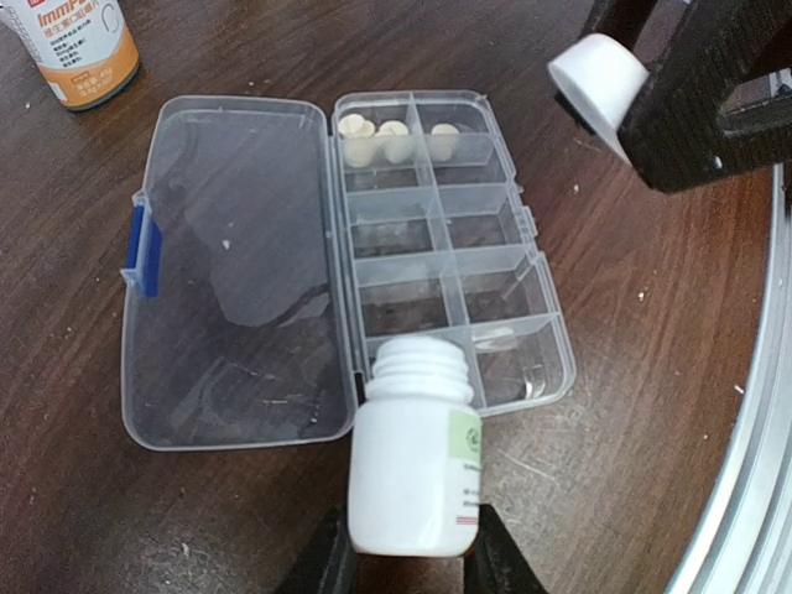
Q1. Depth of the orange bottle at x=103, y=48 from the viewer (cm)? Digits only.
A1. 14

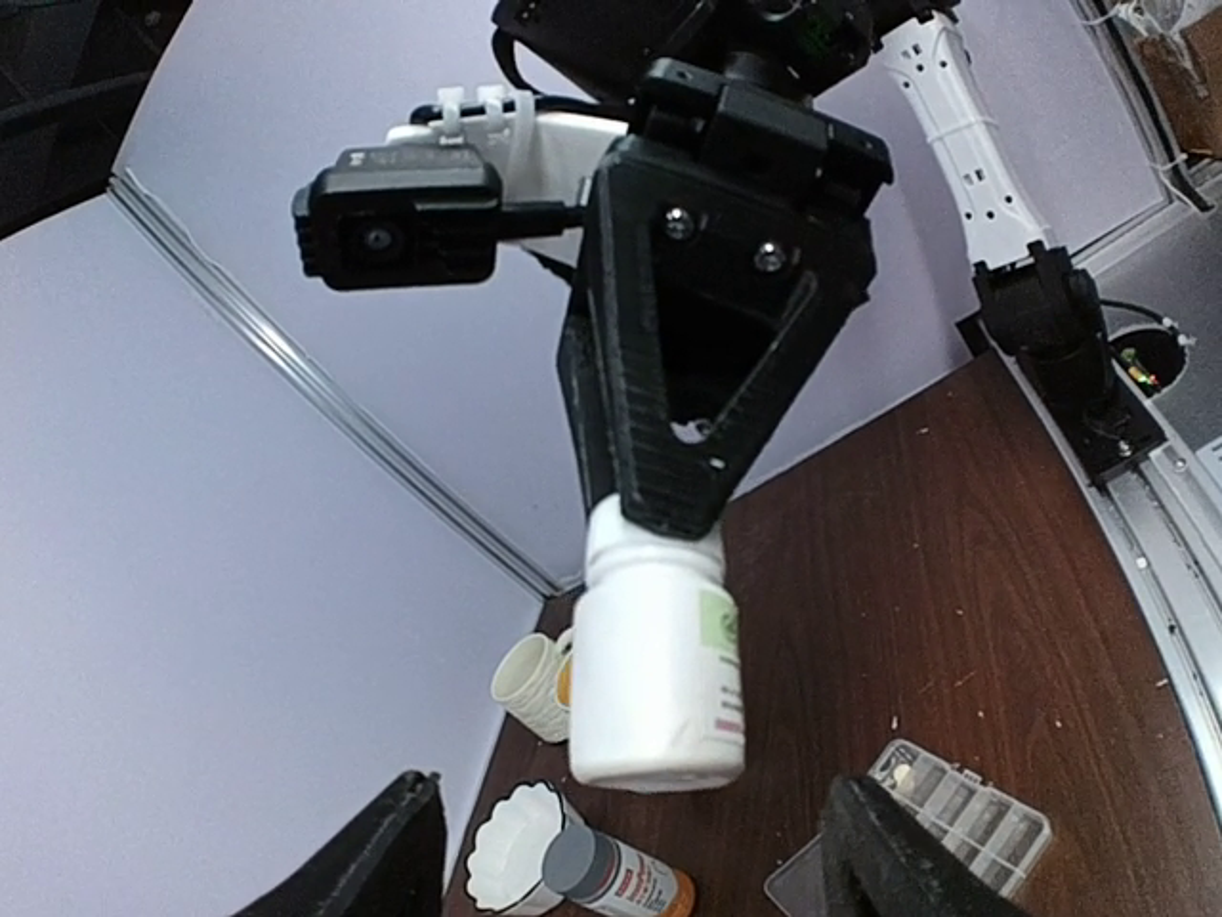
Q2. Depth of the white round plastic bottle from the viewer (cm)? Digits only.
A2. 9

